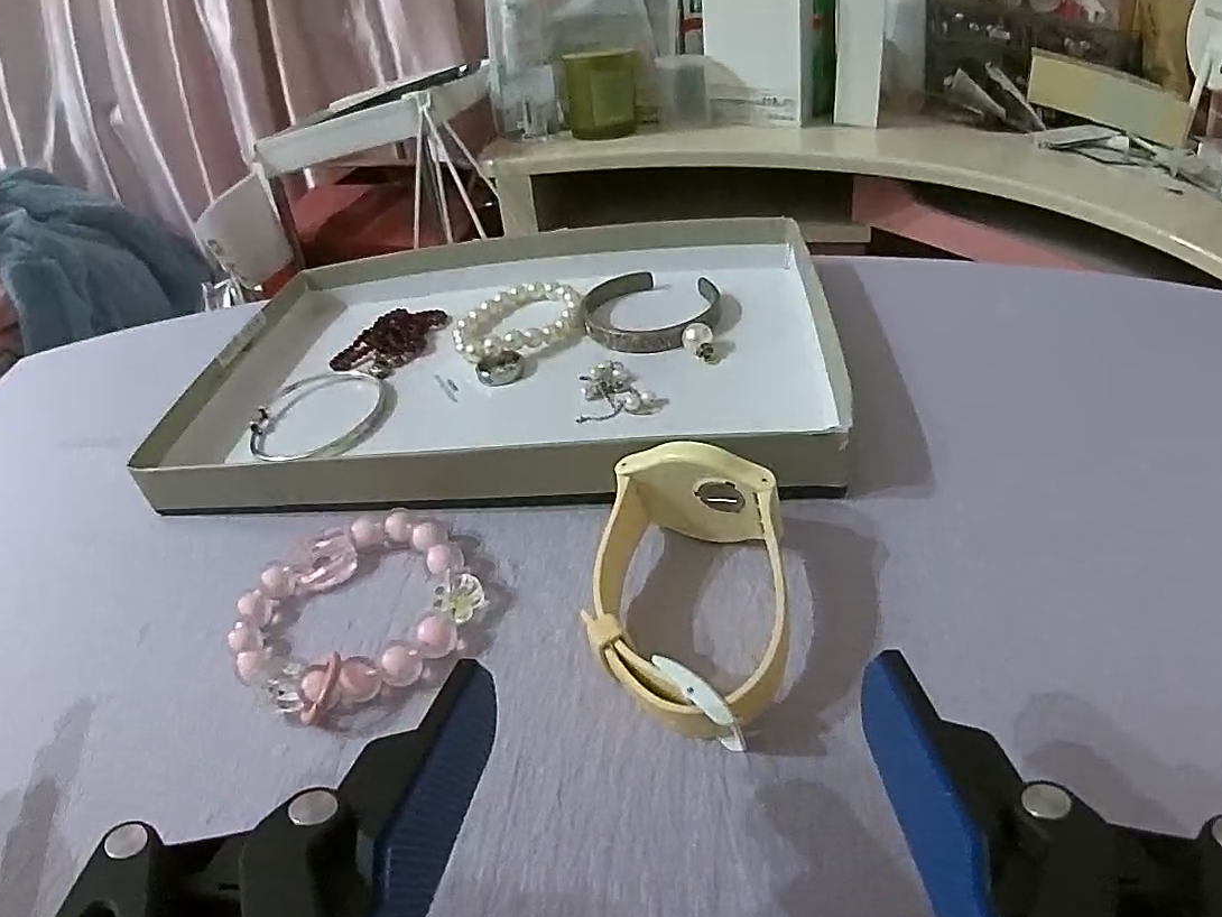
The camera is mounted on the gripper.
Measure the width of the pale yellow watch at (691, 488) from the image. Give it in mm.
Approximately 56 mm.
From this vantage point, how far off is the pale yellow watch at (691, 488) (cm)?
It's about 19 cm away.
